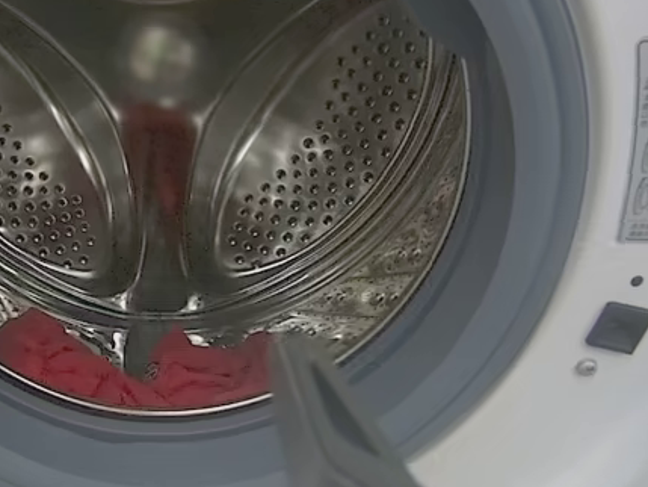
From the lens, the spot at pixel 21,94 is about 65.4 cm away.
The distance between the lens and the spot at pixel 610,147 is 33.7 cm.
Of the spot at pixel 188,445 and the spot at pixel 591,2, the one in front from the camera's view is the spot at pixel 591,2.
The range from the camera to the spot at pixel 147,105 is 67.4 cm.
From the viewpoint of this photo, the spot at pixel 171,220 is 73.3 cm away.
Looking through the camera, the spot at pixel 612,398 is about 39.0 cm away.
